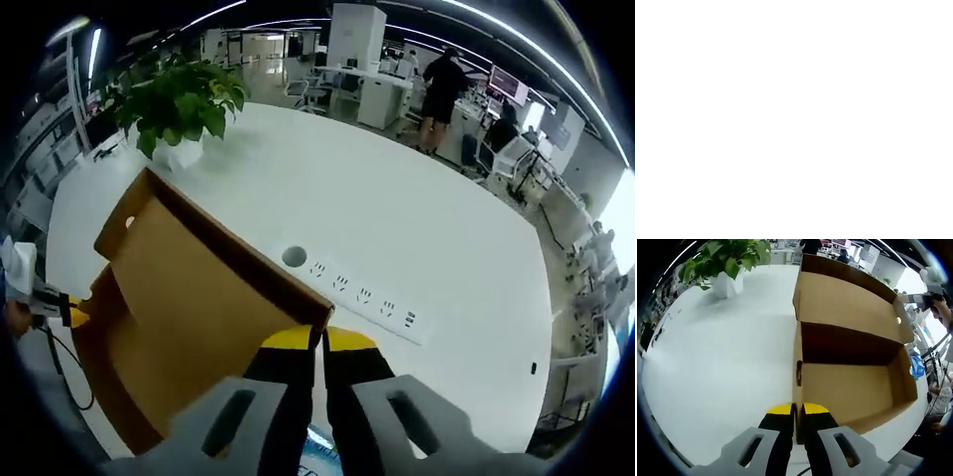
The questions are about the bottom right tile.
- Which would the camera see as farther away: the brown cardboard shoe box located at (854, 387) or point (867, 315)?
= brown cardboard shoe box located at (854, 387)
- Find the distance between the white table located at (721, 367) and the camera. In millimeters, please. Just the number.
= 181
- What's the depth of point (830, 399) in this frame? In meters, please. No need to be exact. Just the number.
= 0.17
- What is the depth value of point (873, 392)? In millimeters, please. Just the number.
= 185
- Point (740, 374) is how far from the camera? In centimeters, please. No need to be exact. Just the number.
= 18
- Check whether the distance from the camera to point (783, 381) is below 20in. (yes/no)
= yes
